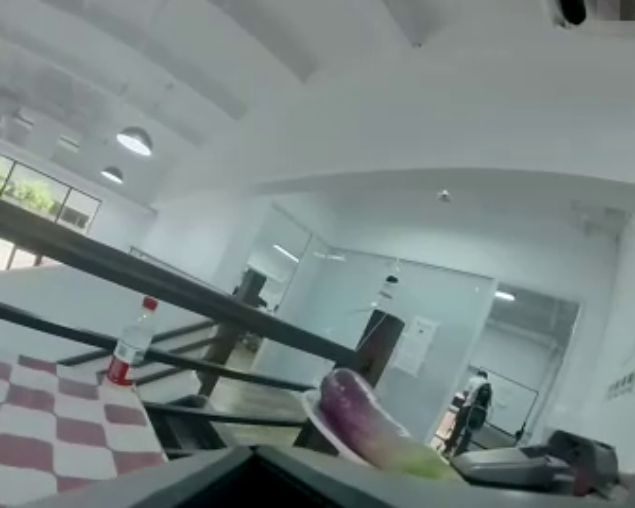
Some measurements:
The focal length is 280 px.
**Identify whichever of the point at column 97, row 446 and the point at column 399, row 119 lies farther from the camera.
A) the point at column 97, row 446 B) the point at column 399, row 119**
B) the point at column 399, row 119

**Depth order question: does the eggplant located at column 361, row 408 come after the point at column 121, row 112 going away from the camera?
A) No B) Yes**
A) No

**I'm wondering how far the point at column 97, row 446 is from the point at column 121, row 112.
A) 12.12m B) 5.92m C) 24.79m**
B) 5.92m

